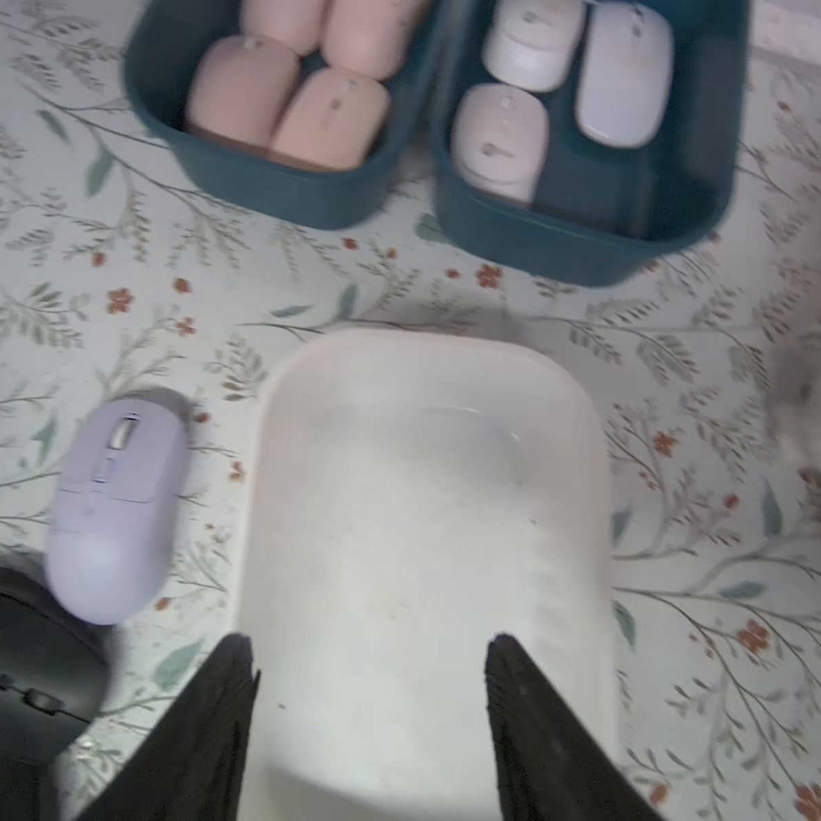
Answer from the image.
Hand placement for shoving the black mouse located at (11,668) toward the gripper: left or right side of it, from the camera's view?

Left.

Placing a thin print of this photo face down on a lightbox and looking down through the paper, which side would the black mouse appear on: right or left?

Right.

